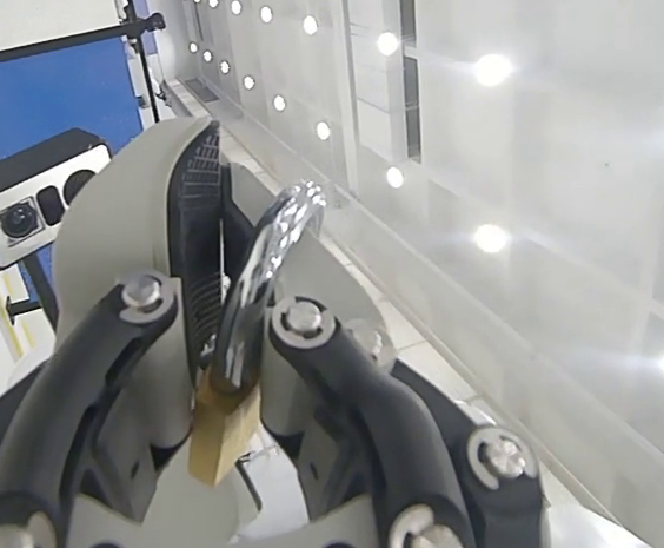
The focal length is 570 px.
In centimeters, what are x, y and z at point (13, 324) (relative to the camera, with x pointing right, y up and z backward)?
(-196.9, -34.1, -331.8)

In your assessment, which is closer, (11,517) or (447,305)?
(11,517)

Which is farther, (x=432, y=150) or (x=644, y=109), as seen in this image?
(x=432, y=150)

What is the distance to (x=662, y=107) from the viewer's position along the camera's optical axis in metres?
3.82

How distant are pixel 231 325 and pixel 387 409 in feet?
0.13

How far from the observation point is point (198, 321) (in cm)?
11.5

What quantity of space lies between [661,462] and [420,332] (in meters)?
2.44

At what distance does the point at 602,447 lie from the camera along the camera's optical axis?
17.573ft

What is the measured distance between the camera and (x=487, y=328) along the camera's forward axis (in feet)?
19.28

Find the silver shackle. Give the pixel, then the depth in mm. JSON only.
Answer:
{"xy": [272, 246], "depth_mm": 110}

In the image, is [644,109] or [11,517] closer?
[11,517]

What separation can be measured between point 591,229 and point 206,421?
4.92 m

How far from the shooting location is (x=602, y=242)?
4.59 metres

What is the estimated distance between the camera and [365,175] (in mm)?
6600

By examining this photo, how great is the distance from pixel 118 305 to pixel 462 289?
5.98 meters

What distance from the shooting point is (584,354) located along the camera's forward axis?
202.78 inches

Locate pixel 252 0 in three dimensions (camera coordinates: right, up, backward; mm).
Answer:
(-1010, 3628, -7041)

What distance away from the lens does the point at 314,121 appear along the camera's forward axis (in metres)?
7.05
